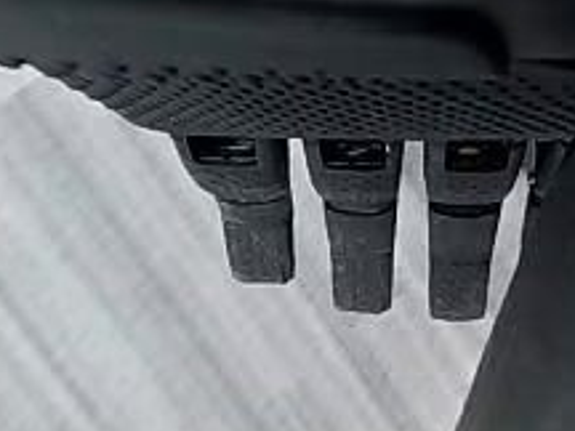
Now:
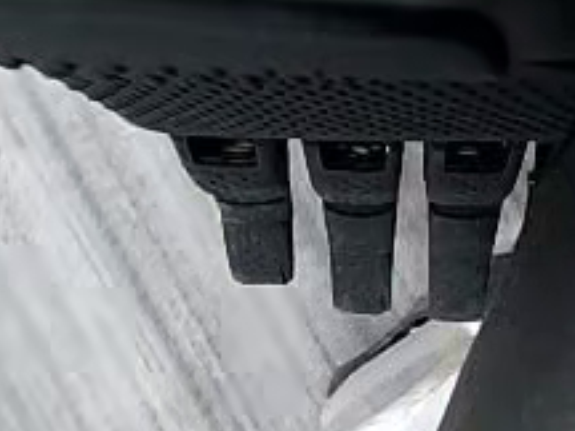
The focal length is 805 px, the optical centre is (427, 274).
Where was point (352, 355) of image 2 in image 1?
hidden
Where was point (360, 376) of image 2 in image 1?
hidden
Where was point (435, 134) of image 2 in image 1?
on the gripper
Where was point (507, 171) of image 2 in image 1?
on the gripper
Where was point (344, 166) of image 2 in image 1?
on the gripper
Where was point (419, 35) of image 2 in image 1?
on the gripper
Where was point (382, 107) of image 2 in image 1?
on the gripper
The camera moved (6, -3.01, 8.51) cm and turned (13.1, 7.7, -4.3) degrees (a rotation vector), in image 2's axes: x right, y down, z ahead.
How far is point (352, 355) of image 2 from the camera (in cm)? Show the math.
In image 1: hidden, so can't triangulate
Depth by eye: about 59.4 cm
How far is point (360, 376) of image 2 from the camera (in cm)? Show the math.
In image 1: hidden, so can't triangulate
Depth by eye: about 58.9 cm
